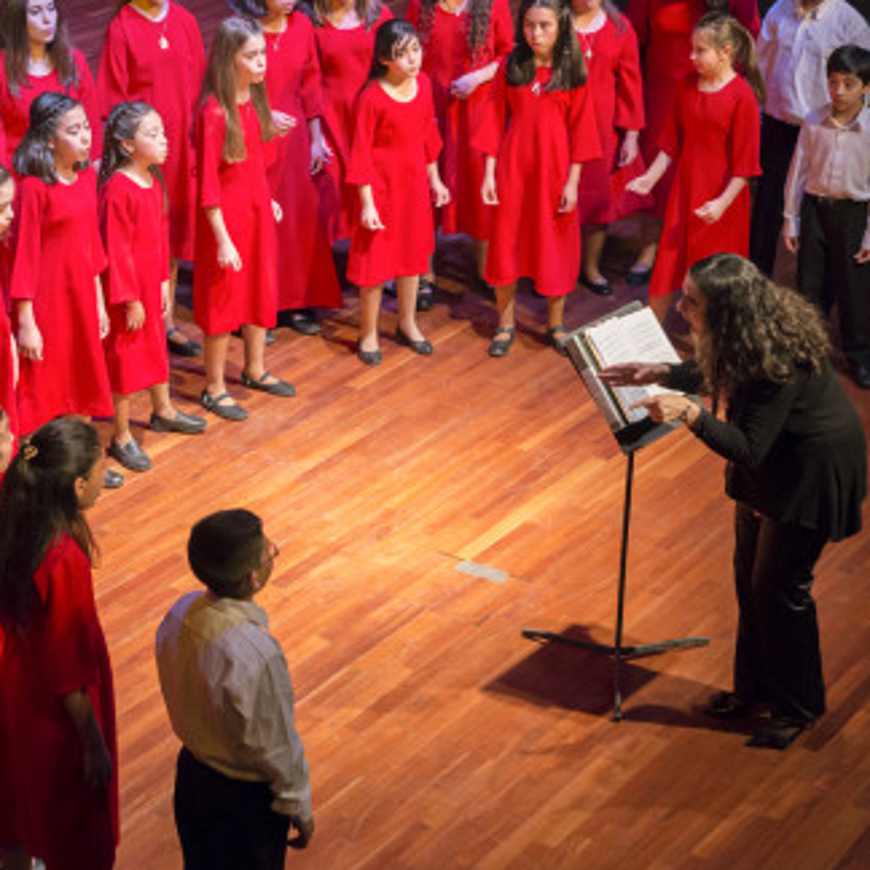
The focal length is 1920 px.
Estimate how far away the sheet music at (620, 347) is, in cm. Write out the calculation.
Endpoints: (615, 311), (644, 418)
True span: about 26.5 cm
Span in pixels = sqrt((644 - 615)^2 + (418 - 311)^2) = 111 px
Depth = focal length * true span / span in pixels = 1920 * 26.5 / 111 = 458.4 cm
